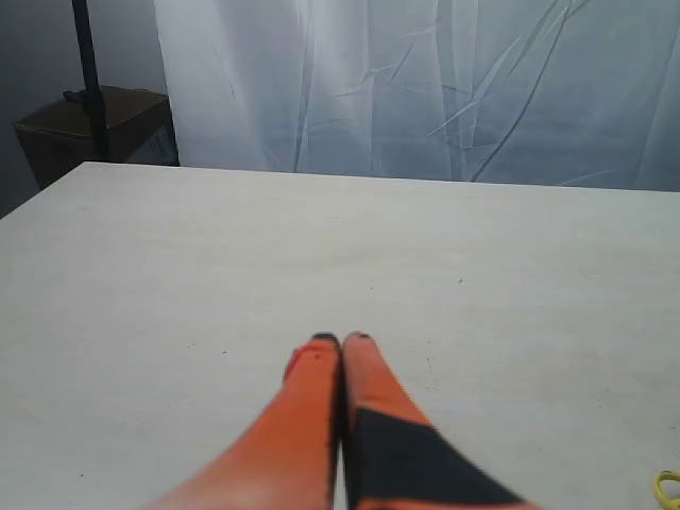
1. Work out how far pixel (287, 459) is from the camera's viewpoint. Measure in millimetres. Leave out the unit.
69
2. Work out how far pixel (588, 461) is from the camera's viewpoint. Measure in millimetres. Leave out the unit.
319
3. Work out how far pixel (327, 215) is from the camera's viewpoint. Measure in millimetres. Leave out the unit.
594
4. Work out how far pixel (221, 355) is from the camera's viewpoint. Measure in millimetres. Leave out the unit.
396
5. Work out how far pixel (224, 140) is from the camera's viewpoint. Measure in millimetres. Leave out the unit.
811
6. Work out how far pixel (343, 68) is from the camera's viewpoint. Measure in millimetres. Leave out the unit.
765
